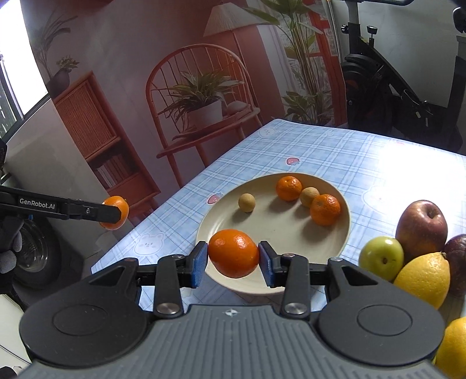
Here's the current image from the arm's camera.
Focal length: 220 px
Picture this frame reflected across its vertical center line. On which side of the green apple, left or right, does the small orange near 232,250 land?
Right.
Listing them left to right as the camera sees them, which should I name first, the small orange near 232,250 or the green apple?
The small orange.
